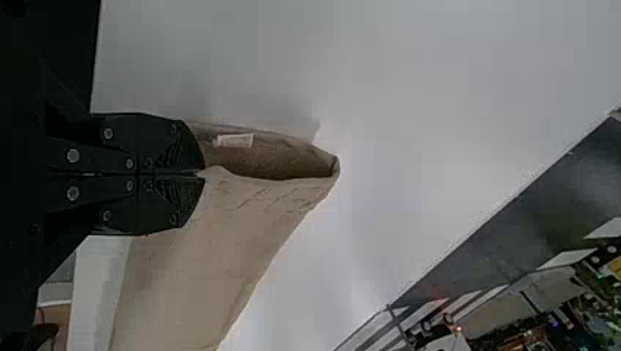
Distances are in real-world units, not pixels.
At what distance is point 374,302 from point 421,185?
39.1 centimetres

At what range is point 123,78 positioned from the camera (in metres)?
0.189

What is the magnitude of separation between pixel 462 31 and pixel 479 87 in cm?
7.8

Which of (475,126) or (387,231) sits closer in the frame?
(475,126)

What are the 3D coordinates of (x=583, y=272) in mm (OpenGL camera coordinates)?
(5758, -2087, -6627)

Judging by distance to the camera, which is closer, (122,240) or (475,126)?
(122,240)

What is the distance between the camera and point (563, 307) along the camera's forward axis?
7.535 meters

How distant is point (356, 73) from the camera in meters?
0.247

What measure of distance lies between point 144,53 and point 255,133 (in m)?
0.092

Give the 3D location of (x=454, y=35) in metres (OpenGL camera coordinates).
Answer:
(0.116, 0.111, -0.253)

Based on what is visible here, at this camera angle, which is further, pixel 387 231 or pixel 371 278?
pixel 371 278

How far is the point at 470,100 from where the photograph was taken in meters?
0.319

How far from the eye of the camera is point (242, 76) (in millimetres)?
215

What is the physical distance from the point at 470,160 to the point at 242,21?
0.334 meters

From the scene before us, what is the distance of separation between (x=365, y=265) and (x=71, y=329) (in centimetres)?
40.3

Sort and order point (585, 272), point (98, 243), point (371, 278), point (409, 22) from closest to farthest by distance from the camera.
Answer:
point (409, 22) → point (98, 243) → point (371, 278) → point (585, 272)

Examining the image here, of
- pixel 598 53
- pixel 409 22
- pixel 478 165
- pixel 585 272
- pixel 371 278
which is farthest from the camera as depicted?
pixel 585 272

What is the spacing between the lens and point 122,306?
34.7 centimetres

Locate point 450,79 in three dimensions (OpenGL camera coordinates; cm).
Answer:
(12.7, 8.6, -28.7)

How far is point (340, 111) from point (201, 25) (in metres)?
0.128

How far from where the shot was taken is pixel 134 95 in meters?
0.199

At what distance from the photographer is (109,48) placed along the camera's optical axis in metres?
0.176

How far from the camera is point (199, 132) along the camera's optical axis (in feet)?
0.746
